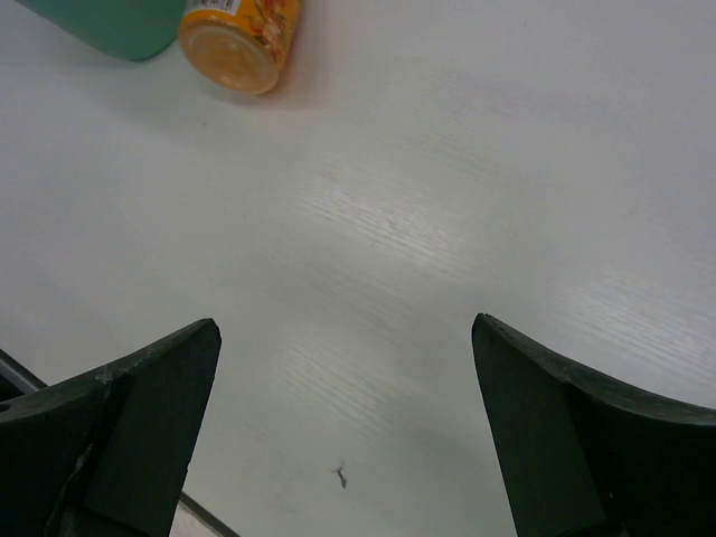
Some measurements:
Checking: how far is the surface at <465, 173> from my camera right now (mm)? A rough figure will do.

266

What's the range from the camera to the surface at <191, 181> (mm)? A rough figure will do.

324

closest to cam between the surface at <452, 124> and the surface at <124, 446>?

surface at <124, 446>

Could you figure out which of the surface at <126, 378> and the surface at <457, 423> is farther away?

surface at <457, 423>

What is the depth value of the surface at <181, 219> (mm)? A rough figure will do.

322

